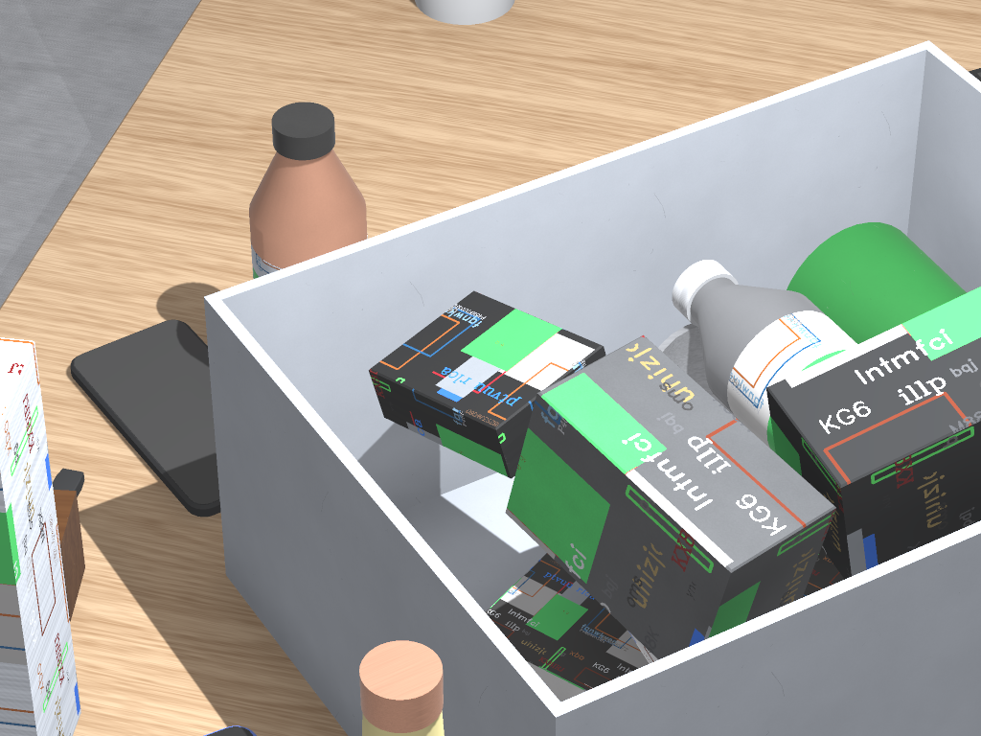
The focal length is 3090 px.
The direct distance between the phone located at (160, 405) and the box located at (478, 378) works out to 0.27 metres.
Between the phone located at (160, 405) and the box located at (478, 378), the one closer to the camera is the box.
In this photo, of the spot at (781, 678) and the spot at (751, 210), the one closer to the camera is the spot at (781, 678).
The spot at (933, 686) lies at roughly 1.30 metres from the camera.
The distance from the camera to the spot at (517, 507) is 1.32 metres.
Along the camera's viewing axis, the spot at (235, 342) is 1.36 metres out.
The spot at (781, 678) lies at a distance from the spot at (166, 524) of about 0.39 metres.
